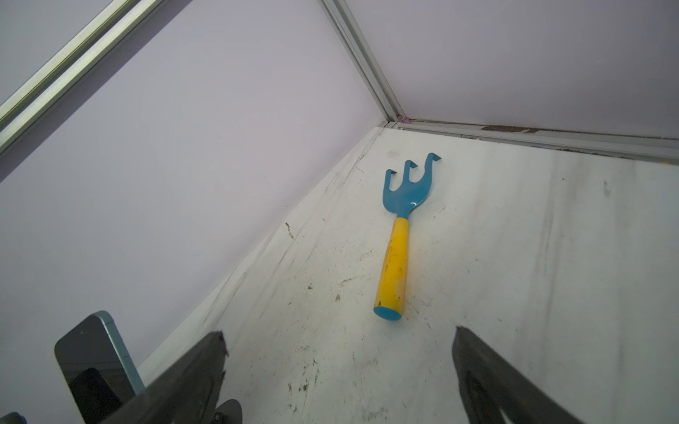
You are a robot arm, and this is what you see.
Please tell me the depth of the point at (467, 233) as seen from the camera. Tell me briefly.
Depth: 23.3 centimeters.
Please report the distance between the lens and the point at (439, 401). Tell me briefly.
It's 16.6 centimeters away.
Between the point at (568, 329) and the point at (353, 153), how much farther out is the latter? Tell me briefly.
Close to 35.7 centimeters.
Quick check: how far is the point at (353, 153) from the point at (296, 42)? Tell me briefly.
Close to 22.4 centimeters.
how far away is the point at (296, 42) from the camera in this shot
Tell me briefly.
45.5 centimeters.
